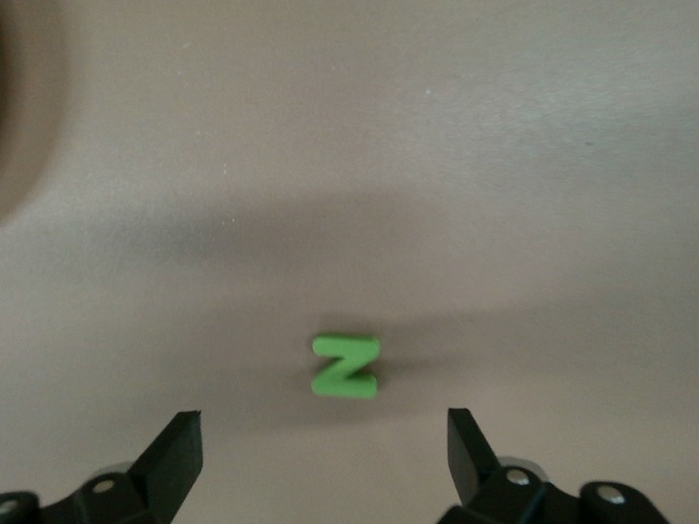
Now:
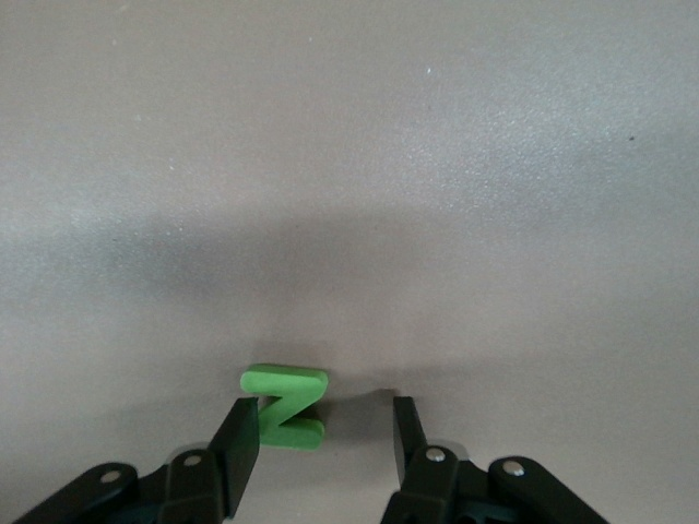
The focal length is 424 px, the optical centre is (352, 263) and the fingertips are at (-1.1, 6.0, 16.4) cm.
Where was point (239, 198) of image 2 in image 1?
[280, 194]
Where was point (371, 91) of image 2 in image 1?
[382, 109]
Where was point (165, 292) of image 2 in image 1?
[223, 269]
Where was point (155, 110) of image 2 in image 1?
[212, 126]
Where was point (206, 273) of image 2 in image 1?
[255, 254]
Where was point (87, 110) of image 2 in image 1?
[158, 127]
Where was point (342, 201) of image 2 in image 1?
[360, 196]
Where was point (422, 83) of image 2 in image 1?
[423, 101]
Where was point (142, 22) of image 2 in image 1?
[200, 57]
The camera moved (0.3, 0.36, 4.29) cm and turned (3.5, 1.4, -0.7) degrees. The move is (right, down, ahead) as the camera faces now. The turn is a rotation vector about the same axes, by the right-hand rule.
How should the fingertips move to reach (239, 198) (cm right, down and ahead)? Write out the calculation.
Match in image 1: (280, 194)
Lens distortion: small
With the camera's turn undone = (280, 194) rotated by (-3.5, -1.4, 0.7) degrees = (271, 219)
Disparity in x = 271 − 239 = 32 px
Pixels from centre = 271 − 352 = -81 px
Depth = (focal length × move right − pixels from centre × move ahead) ÷ disparity = (424 × 0.3 − (-81) × 4.29) ÷ 32 = (127.2 − (-347.49)) ÷ 32 = 474.69 ÷ 32 = 14.8 cm
Right of the camera = (x − centre x) × depth ÷ focal length = (239 − 352) × 14.8 ÷ 424 = -3.9 cm
Down from the camera = (y − centre y) × depth ÷ focal length = (198 − 263) × 14.8 ÷ 424 = -2.3 cm
From the fingertips = (right, down, depth) − fingertips = (-3.9, -2.3, 14.8) − (-1.1, 6.0, 16.4) = (-2.8, -8.3, -1.6) cm
Would closing now pinch that exact spot? no
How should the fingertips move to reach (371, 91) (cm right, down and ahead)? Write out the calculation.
Match in image 1: (382, 109)
Lens distortion: small
With the camera's turn undone = (382, 109) rotated by (-3.5, -1.4, 0.7) degrees = (373, 138)
Disparity in y = 138 − 91 = 47 px
Pixels from centre = 138 − 263 = -125 px
Depth = (focal length × move down − pixels from centre × move ahead) ÷ disparity = (424 × 0.36 − (-125) × 4.29) ÷ 47 = (152.64 − (-536.25)) ÷ 47 = 688.89 ÷ 47 = 14.7 cm
Right of the camera = (x − centre x) × depth ÷ focal length = (371 − 352) × 14.7 ÷ 424 = 0.7 cm
Down from the camera = (y − centre y) × depth ÷ focal length = (91 − 263) × 14.7 ÷ 424 = -6.0 cm
From the fingertips = (right, down, depth) − fingertips = (0.7, -6.0, 14.7) − (-1.1, 6.0, 16.4) = (1.8, -12.0, -1.7) cm
Would closing now pinch that exact spot? no
